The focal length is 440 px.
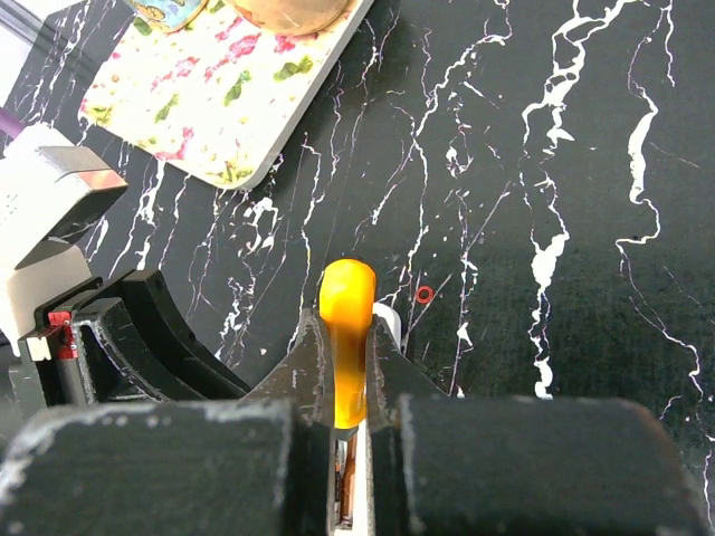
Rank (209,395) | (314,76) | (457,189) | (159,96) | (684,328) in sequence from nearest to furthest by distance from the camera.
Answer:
(684,328), (209,395), (457,189), (314,76), (159,96)

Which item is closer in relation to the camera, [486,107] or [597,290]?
[597,290]

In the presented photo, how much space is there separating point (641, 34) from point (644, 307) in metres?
0.15

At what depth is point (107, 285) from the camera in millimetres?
194

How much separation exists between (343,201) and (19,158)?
16.7cm

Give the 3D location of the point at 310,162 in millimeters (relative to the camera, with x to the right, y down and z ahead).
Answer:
(-36, -76, 301)

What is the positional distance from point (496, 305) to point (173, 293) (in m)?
0.23

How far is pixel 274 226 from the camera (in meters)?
0.30

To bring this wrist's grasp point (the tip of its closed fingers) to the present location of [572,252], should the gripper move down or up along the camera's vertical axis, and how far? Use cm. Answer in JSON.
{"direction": "up", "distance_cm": 2.9}

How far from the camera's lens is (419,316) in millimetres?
230

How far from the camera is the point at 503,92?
0.25 metres

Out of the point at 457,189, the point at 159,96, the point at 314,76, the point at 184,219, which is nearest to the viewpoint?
the point at 457,189

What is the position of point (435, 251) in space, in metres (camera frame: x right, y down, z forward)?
(0.040, -0.011, 0.238)

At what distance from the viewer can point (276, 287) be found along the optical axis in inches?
10.99

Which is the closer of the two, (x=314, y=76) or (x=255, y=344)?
(x=255, y=344)

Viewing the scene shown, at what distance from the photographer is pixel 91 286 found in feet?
0.66

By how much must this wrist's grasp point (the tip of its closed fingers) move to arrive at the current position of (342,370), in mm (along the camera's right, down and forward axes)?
(-4, 11, -13)

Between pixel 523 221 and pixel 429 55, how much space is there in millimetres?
137

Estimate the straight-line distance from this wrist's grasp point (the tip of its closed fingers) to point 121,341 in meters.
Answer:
0.09

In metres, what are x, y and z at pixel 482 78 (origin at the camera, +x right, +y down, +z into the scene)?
(0.072, -0.116, 0.260)

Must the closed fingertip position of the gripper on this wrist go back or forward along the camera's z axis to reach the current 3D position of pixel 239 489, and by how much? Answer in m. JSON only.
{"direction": "back", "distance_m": 0.114}

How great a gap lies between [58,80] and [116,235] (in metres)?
0.31

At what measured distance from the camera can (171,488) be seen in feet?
0.10

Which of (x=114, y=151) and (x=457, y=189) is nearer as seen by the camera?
(x=457, y=189)

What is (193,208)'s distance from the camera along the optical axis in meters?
0.34

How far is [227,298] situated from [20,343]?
5.71 inches

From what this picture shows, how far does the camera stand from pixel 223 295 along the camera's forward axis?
297mm
